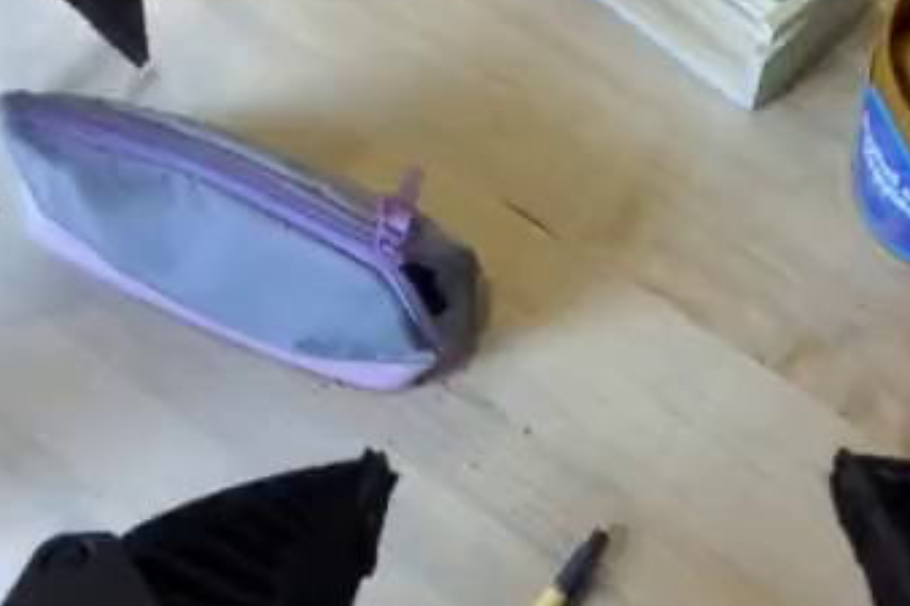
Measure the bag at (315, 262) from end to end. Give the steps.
True size ≈ 21.1 cm
Opposite edges: (28, 195), (479, 301)
Apparent size = √((479 − 28)² + (301 − 195)²) = 463 px
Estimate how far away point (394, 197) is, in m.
0.404
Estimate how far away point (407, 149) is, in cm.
51.9
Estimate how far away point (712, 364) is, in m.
0.480
